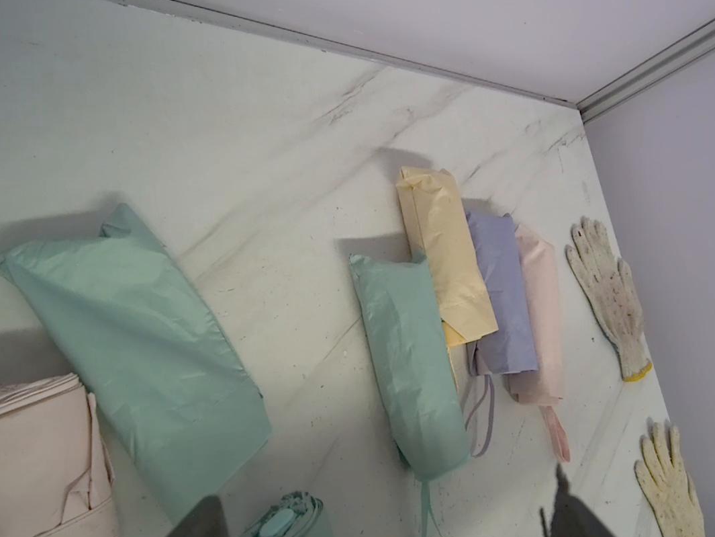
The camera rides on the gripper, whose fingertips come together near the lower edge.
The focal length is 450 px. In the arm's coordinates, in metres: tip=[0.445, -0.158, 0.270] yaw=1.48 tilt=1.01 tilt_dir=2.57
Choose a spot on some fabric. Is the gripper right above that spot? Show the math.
Fabric: pixel (132, 326)
Where the gripper would land: (168, 485)
Gap right in the picture ≈ -0.034 m
Gap up in the picture ≈ 0.086 m
Picture right, in the arm's axes = (cos(yaw), sin(yaw)) = (cos(1.48), sin(1.48)) = (0.091, 0.996)
Picture up, in the arm's axes = (-sin(yaw), cos(yaw)) = (-0.996, 0.091)
Move = gap right × picture right + gap up × picture up = -0.034 × (0.091, 0.996) + 0.086 × (-0.996, 0.091) = (-0.089, -0.026) m
New position = tip + move = (0.445, -0.158) + (-0.089, -0.026) = (0.356, -0.184) m
Distance to move = √((-0.089)² + (-0.026)²) = 0.093 m
Lined up (within 0.02 m)? 0.093 ≥ 0.02, so no
